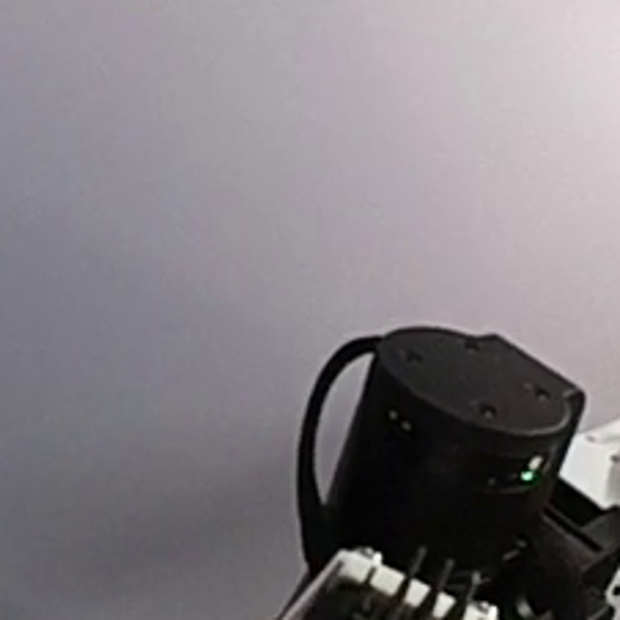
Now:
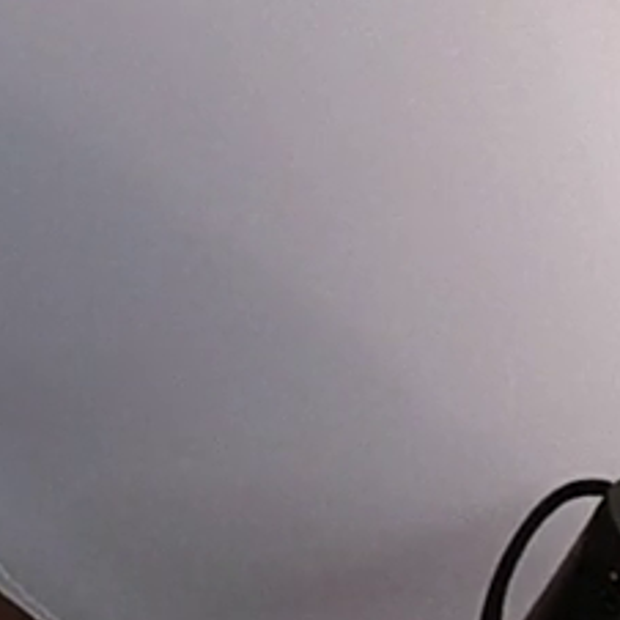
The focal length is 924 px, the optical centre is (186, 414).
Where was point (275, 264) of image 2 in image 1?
[100, 231]
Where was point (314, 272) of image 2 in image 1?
[137, 232]
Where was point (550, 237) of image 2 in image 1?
[357, 155]
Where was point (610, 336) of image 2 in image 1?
[433, 238]
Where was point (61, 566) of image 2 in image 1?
out of view
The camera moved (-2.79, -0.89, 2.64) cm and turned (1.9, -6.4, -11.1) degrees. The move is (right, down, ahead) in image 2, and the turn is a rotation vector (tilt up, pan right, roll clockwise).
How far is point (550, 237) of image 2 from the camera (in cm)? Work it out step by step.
Match in image 1: (357, 155)
Lens distortion: too large to triangulate
Depth by eye ≈ 61.1 cm
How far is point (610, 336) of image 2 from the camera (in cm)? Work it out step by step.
Match in image 1: (433, 238)
Lens distortion: too large to triangulate
Depth by eye ≈ 61.3 cm
